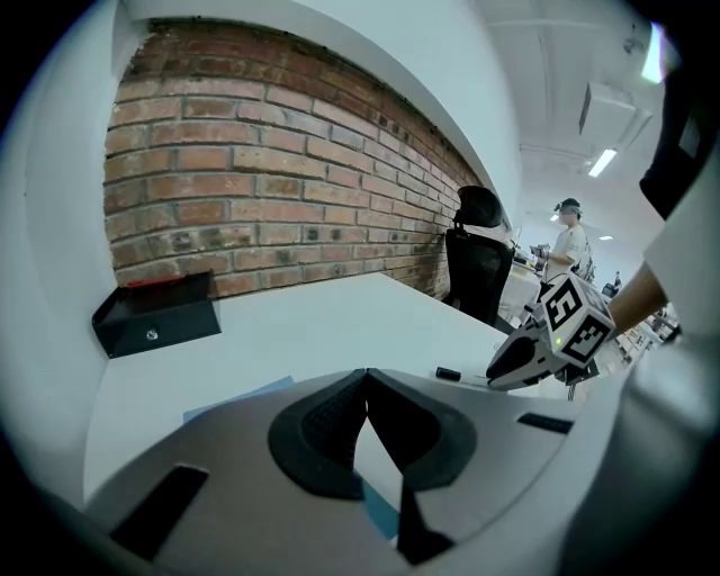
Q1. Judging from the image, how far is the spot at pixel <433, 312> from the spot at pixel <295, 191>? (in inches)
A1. around 19.0 in

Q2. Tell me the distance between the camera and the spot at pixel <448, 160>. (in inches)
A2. around 29.7 in

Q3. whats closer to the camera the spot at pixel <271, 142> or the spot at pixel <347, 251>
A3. the spot at pixel <271, 142>

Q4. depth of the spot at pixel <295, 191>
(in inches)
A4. around 15.0 in

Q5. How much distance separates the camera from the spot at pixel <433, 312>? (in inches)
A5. around 17.5 in

